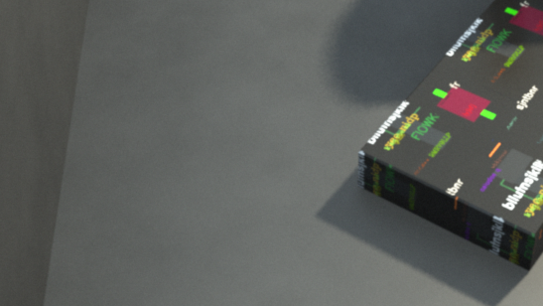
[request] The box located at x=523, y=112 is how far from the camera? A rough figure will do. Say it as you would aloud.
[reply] forty-eight centimetres
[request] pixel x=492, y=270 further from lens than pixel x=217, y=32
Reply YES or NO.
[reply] NO
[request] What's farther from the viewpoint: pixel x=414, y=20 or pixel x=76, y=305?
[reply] pixel x=414, y=20
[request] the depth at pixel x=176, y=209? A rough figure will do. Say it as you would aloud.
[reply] forty-nine centimetres
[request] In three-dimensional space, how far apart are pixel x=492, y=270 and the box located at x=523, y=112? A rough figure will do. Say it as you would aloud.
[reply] seven centimetres
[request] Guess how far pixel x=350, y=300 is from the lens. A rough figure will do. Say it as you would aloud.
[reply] forty-five centimetres
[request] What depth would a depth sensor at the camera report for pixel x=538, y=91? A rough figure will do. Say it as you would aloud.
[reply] forty-nine centimetres
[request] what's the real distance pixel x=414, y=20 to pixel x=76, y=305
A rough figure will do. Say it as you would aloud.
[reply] twenty-one centimetres
